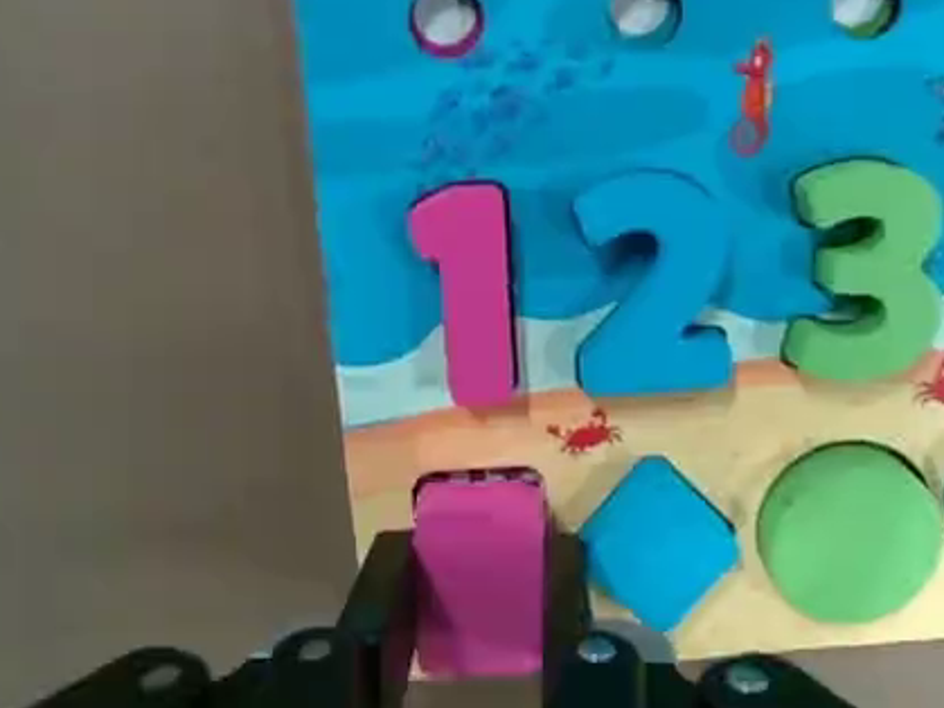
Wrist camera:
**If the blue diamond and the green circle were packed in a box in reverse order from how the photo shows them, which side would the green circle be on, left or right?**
left

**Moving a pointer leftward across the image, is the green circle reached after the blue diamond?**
no

